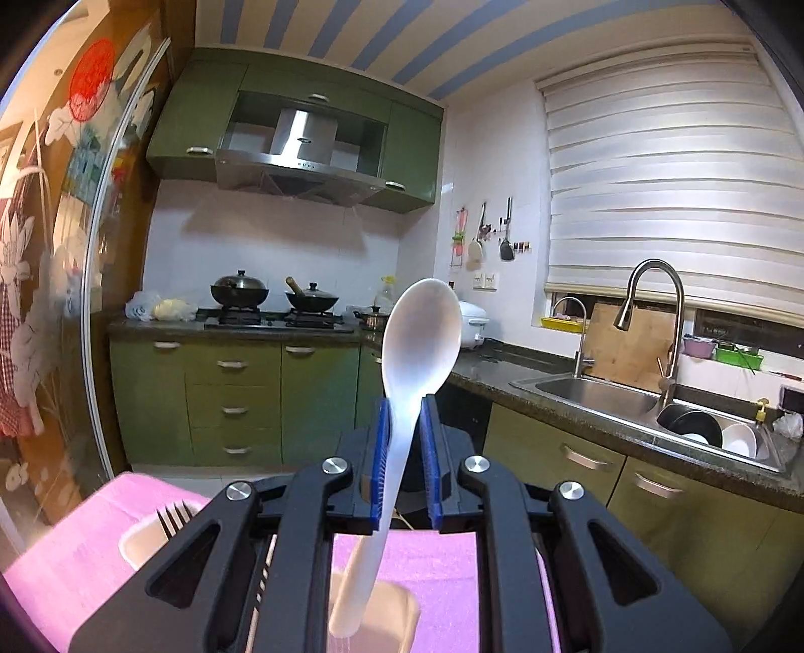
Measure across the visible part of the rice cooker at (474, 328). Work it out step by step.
Real size ≈ 18.4 cm
Edges: (474, 305), (475, 347)
Size in pixels = sqrt((475 - 474)^2 + (347 - 305)^2) = 42 px
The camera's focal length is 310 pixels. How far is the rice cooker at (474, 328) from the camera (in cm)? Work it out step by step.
Distance = focal length * real size / size in pixels = 310 * 18.4 / 42 = 135.8 cm
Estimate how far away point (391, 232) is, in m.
2.169
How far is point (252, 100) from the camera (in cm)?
124.4
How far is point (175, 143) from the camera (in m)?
1.031
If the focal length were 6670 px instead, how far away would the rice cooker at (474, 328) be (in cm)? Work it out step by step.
Distance = focal length * real size / size in pixels = 6670 * 18.4 / 42 = 2922.1 cm
